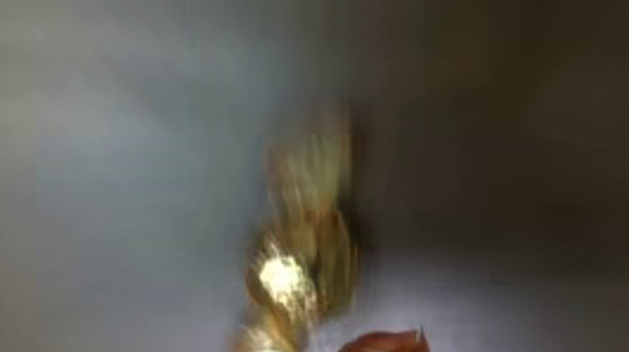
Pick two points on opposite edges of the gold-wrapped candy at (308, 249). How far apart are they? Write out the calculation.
Real span ~ 2.1 cm
Edge pixels: (256, 239), (356, 259)
Span in the image = sqrt((356 - 256)**2 + (259 - 239)**2) = 102 px
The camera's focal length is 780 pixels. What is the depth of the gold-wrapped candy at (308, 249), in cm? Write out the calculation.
Depth = focal length * real span / span in the image = 780 * 2.1 / 102 = 16.1 cm
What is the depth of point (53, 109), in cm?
16.1
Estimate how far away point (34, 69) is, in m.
0.159
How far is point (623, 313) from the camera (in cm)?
16.6
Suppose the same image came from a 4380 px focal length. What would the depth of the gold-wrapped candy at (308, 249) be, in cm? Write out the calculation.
Depth = focal length * real span / span in the image = 4380 * 2.1 / 102 = 90.2 cm
